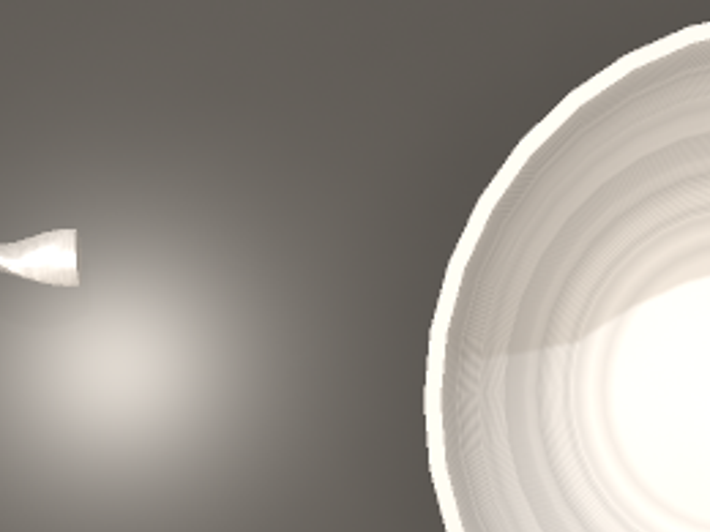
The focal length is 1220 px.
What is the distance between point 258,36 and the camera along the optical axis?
26.8cm

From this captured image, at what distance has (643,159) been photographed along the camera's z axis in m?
0.247

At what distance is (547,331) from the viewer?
0.832 ft

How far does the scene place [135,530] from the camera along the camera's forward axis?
26.4 centimetres

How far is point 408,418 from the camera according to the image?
0.867ft
